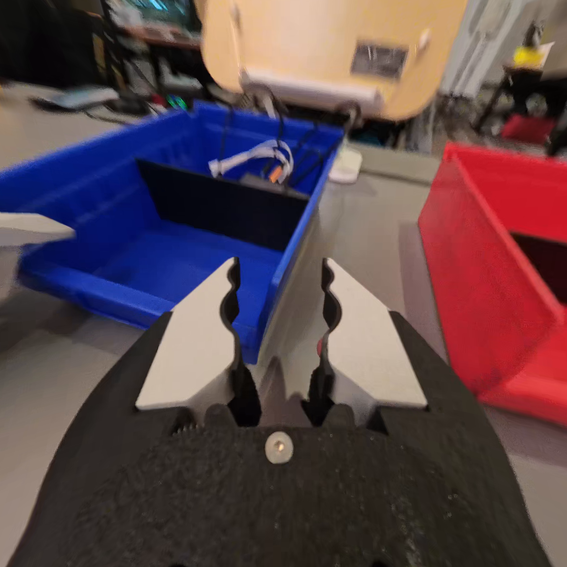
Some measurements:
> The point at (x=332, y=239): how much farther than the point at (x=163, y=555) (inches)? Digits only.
10.9
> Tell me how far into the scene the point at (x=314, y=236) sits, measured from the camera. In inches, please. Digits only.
12.4
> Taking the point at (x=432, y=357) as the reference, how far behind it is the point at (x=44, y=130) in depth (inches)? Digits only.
15.7
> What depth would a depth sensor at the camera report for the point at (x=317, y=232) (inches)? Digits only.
12.7
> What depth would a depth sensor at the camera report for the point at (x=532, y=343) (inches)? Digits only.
5.0
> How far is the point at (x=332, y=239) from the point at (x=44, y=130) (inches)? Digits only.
24.2
